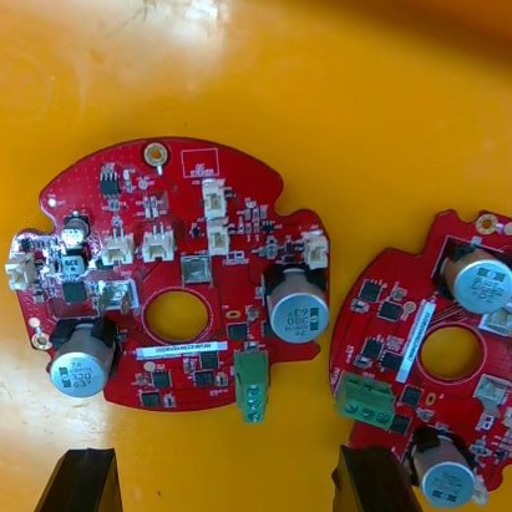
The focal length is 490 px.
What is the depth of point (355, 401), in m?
0.15
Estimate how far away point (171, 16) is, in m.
0.13
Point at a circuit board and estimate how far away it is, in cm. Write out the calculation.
Position in the image: (118, 232)
Edge pixels: (9, 275), (327, 275)
Size in the image = 327 - 9 = 318 px
Real size ≈ 8.8 cm
Depth = focal length * real size / size in the image = 490 * 8.8 / 318 = 13.6 cm
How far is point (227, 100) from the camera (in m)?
0.14
